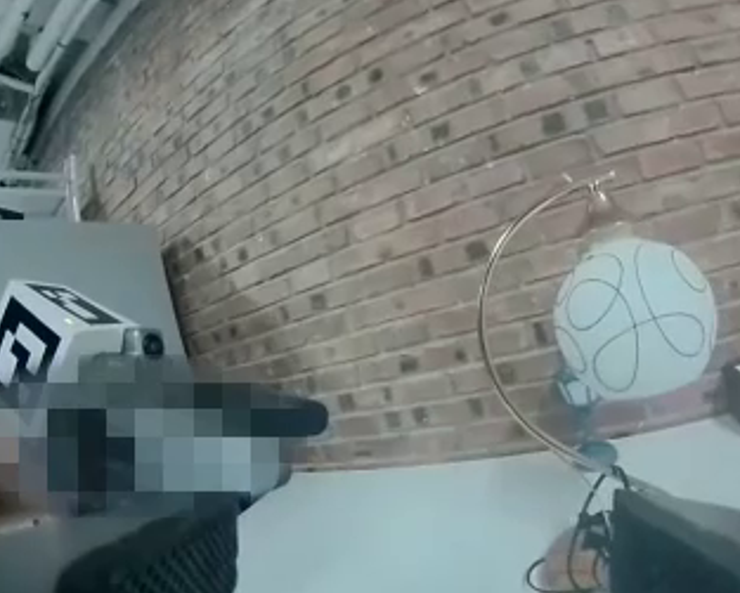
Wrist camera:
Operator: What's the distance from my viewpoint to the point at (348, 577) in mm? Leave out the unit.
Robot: 421
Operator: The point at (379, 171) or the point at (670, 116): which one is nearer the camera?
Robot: point at (670, 116)
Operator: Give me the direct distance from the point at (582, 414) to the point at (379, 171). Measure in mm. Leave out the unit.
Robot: 584
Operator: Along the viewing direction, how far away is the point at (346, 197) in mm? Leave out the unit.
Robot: 736
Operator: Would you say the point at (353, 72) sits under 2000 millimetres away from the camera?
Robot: Yes.
